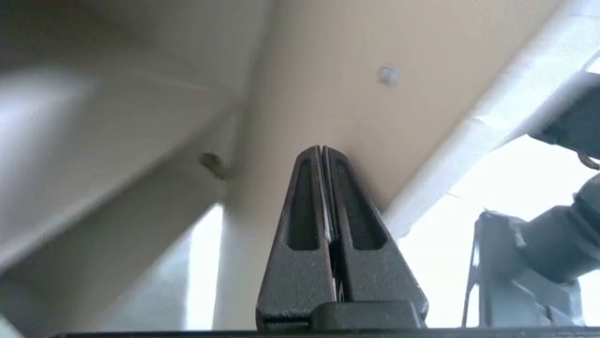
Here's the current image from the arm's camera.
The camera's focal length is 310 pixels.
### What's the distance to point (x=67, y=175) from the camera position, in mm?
Estimated at 332mm.

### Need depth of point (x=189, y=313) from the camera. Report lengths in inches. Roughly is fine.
About 26in from the camera.

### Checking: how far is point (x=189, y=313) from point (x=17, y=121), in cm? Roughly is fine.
Estimated: 50cm.

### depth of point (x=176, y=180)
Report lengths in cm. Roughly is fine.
It's about 66cm away.

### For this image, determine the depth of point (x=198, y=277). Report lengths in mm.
That's 707mm.

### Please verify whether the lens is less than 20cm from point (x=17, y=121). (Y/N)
N

